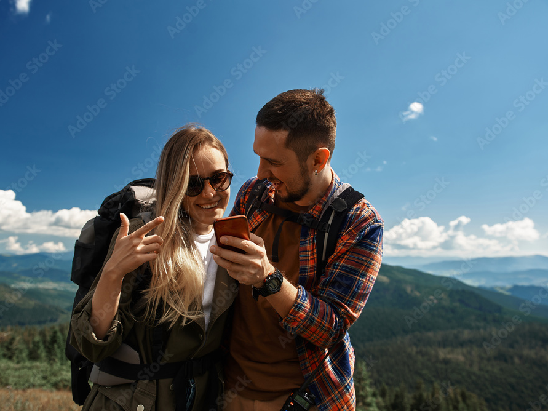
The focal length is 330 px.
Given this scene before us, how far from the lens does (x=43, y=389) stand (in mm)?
23316

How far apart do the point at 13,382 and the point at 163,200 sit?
34837 millimetres

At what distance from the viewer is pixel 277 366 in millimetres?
3129

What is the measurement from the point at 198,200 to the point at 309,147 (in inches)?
51.5

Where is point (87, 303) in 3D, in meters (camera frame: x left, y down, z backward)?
(1.56, 0.82, -2.69)

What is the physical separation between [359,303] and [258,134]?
201cm

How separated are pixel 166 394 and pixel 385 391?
2268 inches

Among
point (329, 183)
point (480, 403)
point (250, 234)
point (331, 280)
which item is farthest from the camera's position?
point (480, 403)

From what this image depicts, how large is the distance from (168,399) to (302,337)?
129 cm

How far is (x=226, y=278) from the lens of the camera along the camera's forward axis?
327 centimetres

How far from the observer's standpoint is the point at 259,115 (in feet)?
12.0

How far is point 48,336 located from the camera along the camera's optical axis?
128 feet

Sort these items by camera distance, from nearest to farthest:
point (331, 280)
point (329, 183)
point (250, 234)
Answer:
point (250, 234)
point (331, 280)
point (329, 183)

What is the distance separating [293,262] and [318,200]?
2.30 ft

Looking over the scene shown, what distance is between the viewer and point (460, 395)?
6111 cm

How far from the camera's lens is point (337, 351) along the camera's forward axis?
3.19 meters

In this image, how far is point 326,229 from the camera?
322 cm

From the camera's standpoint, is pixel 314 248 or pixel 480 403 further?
pixel 480 403

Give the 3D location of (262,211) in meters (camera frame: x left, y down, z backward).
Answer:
(0.13, 0.06, -3.69)

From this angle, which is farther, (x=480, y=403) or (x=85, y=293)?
(x=480, y=403)

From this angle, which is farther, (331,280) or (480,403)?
(480,403)

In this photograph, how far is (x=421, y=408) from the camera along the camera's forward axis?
1697 inches

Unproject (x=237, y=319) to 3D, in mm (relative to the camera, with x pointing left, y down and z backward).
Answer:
(386, 1187, -3398)
